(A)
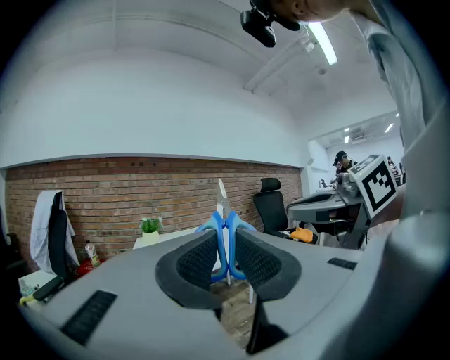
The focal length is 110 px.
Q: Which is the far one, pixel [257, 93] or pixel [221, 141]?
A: pixel [257, 93]
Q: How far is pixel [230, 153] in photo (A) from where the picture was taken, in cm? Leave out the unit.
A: 127
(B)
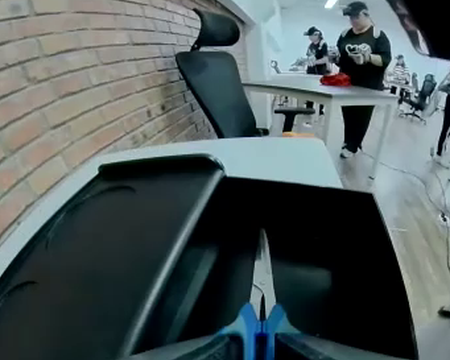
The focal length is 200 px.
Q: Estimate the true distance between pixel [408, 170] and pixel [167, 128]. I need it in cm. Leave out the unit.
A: 223
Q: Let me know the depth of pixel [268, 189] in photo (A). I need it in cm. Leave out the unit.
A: 144
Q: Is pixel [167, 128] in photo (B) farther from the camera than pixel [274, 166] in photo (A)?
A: no
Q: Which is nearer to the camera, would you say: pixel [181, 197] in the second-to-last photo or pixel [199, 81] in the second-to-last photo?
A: pixel [181, 197] in the second-to-last photo
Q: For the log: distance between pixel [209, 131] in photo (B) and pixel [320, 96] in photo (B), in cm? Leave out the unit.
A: 77
